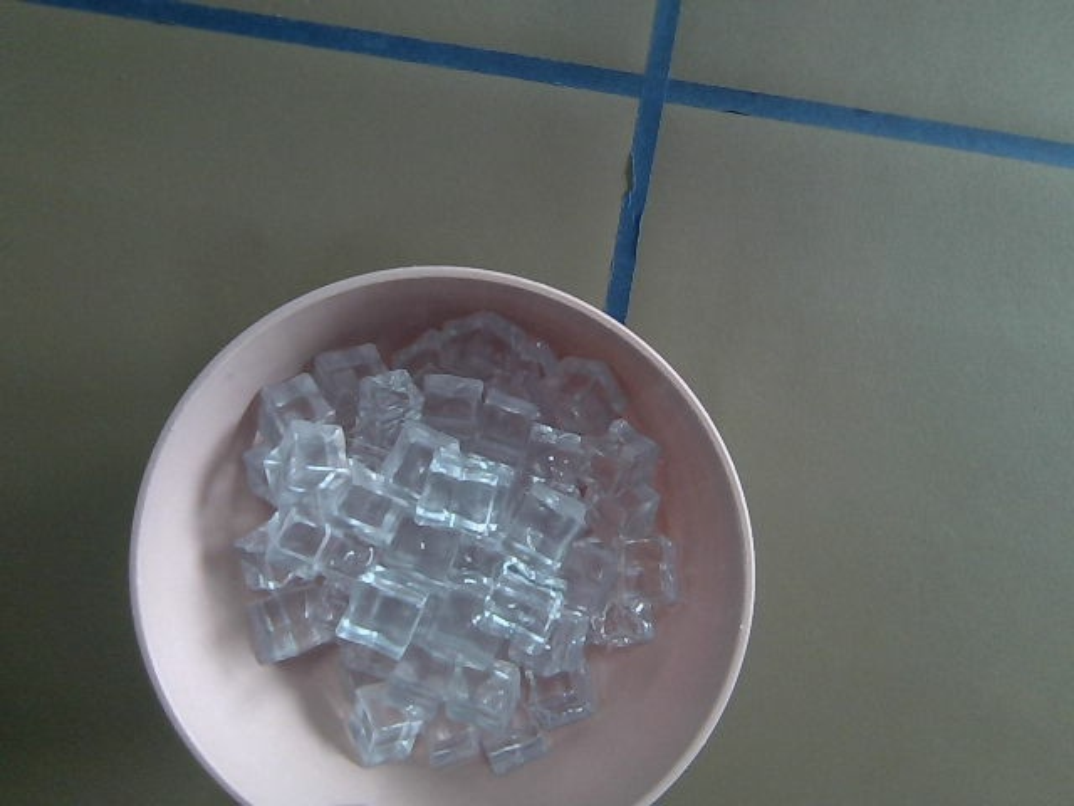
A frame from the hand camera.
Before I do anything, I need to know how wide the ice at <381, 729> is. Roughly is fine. Side to side, the width of the ice at <381, 729> is about 28 millimeters.
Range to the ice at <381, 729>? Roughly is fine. The scene depth at the ice at <381, 729> is 299 millimeters.
